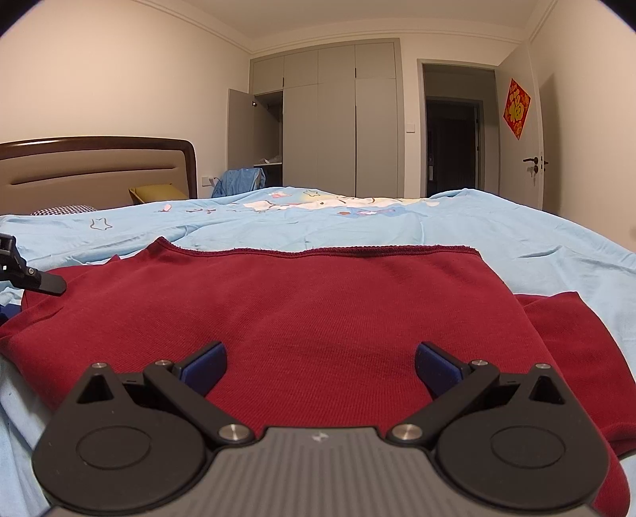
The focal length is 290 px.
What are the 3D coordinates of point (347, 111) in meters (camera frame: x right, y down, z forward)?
(0.252, -1.690, 2.726)

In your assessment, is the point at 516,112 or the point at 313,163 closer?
the point at 516,112

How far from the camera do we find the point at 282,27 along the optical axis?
2.51 metres

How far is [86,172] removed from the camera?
129.9 centimetres

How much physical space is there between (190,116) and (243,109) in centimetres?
87.0

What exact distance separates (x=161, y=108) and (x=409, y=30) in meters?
2.58

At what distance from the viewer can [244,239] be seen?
47.3 centimetres

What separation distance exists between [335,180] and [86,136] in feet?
7.83

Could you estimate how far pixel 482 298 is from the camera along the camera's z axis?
0.19m

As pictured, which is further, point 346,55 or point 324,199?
point 346,55

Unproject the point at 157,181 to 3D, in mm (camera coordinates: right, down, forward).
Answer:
(-1226, -686, 1859)

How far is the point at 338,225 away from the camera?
23.38 inches

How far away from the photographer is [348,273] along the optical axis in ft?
0.82

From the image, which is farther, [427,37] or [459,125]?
[459,125]

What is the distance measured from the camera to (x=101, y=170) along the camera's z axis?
1.41m

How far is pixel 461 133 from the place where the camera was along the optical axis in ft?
12.45

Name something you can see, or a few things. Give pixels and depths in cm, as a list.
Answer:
- headboard (95, 167): 136.2 cm

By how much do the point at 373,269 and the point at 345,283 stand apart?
0.04 m
